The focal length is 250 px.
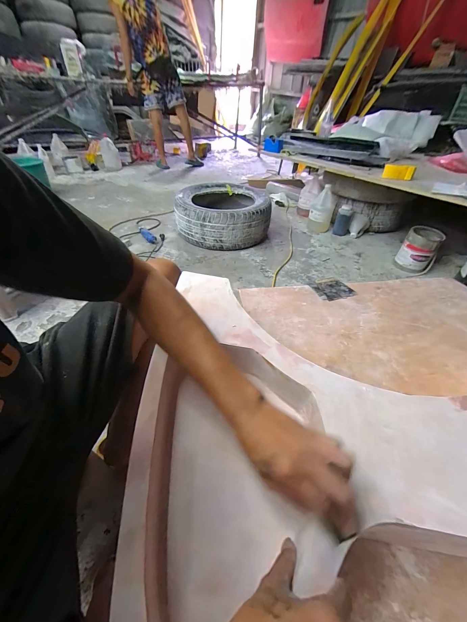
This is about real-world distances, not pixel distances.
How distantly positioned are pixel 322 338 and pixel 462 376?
31.9 cm

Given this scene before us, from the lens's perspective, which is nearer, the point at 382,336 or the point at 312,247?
the point at 382,336

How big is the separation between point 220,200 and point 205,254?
0.496 m

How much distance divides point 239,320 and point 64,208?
30.8 cm

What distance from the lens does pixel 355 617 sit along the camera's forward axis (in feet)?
0.979

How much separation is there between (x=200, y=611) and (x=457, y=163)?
2.155 metres

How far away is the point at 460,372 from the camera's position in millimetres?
582

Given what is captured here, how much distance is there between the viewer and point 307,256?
1.496m

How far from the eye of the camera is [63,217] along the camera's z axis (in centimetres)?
23.8

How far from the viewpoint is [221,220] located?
1339mm

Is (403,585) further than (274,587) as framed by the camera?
Yes

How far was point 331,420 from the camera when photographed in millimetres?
339

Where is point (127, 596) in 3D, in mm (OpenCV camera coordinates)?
(-91, 245, 214)

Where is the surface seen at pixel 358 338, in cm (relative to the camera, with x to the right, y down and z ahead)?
(32.2, 7.2, 64.0)

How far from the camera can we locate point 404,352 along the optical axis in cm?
61.1

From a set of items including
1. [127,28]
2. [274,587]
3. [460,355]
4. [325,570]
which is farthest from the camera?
[127,28]

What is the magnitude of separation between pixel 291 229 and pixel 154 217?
99.4 centimetres

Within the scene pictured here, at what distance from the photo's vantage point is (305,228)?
1.783 m

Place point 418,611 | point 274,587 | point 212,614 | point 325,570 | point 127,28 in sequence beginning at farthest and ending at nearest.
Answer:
point 127,28 → point 418,611 → point 212,614 → point 325,570 → point 274,587

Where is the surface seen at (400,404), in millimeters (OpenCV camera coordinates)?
(244, 136, 363)

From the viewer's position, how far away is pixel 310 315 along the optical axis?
0.696 meters

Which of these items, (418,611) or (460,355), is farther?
(460,355)

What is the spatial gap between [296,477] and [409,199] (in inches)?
78.21
